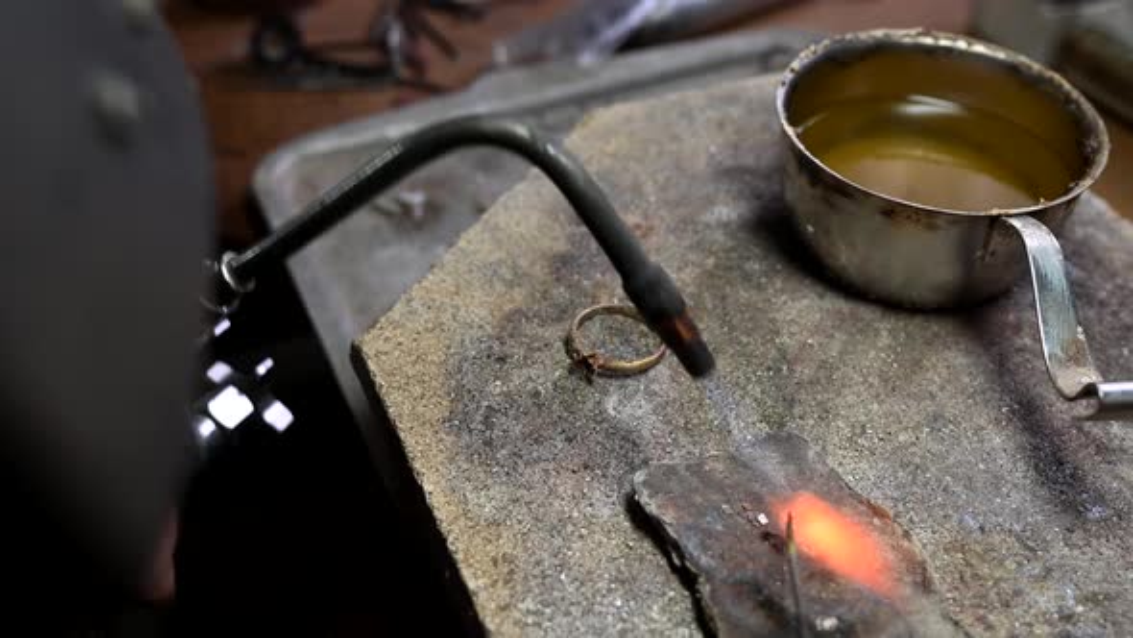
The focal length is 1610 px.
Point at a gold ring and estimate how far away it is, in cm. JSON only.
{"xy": [600, 360], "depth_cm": 35.4}
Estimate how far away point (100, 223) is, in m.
0.228
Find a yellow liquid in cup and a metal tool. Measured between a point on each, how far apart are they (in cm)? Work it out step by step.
Yellow liquid in cup: pixel (938, 154), depth ≈ 39.3 cm
Metal tool: pixel (542, 156), depth ≈ 31.2 cm
Difference across the image ≈ 9.5 cm
Depth difference = 39.3 − 31.2 = 8.1 cm
Total distance = √(difference across the image² + depth difference²) = √(9.5² + 8.1²) = 12.5 cm
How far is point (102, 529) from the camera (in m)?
0.234
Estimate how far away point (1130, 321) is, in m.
0.376
